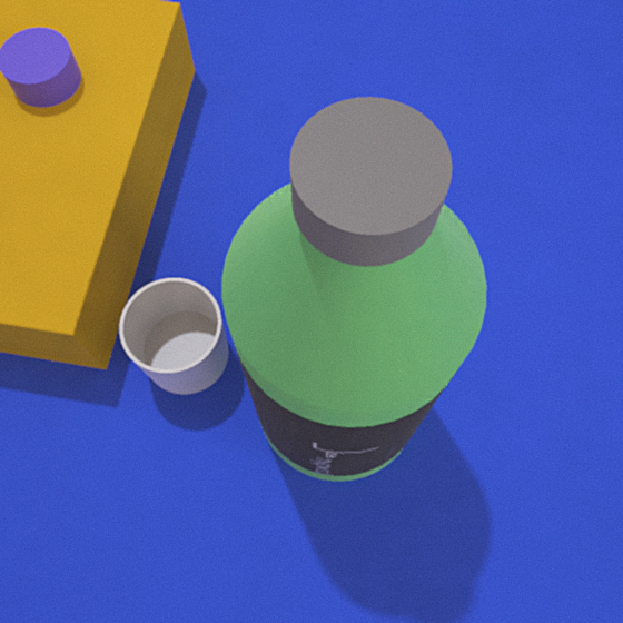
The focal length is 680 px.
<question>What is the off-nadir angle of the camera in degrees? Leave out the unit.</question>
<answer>22</answer>
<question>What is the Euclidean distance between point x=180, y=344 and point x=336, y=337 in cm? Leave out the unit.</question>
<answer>15.4</answer>
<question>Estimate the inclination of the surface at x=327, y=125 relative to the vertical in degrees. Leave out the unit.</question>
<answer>90</answer>
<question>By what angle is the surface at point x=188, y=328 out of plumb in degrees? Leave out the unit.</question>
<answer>90</answer>
